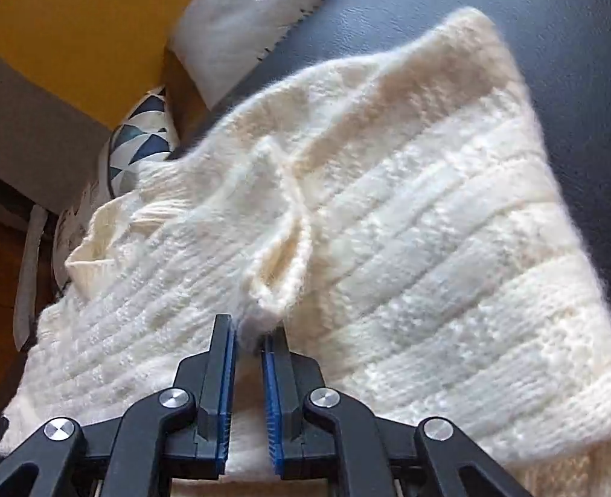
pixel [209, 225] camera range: 168 mm
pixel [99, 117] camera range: 729 mm
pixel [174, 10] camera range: 587 mm
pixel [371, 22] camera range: 174 mm
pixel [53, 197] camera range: 872 mm
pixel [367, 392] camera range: 106 mm
